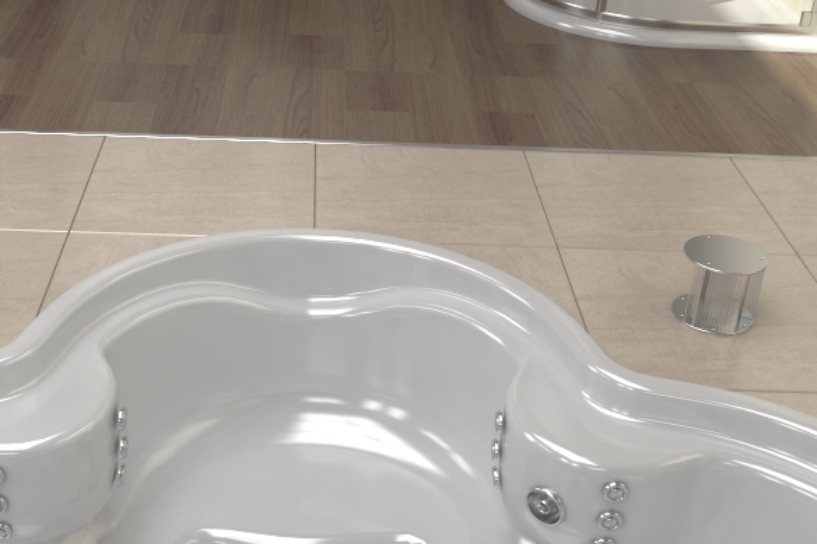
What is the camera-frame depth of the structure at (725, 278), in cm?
230.6
